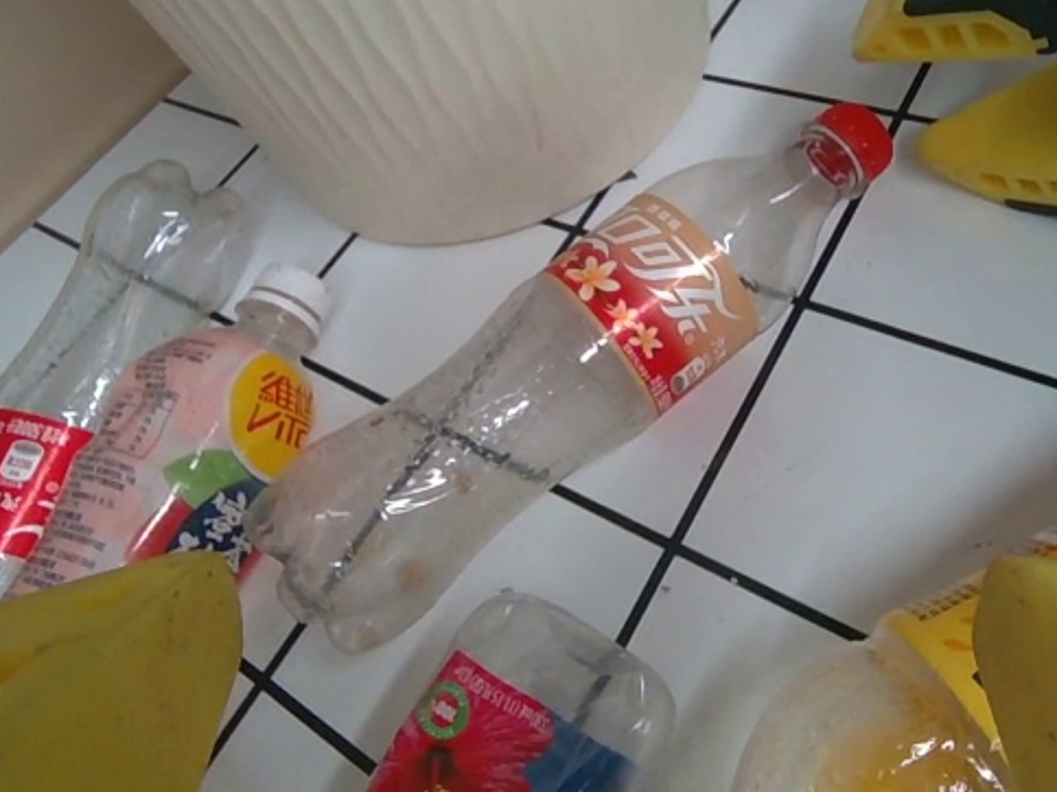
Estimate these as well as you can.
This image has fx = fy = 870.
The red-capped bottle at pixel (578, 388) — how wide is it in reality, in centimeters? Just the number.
6.0
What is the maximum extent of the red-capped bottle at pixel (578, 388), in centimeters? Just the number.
24.5
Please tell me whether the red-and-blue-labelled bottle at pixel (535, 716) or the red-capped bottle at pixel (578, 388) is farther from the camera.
red-capped bottle
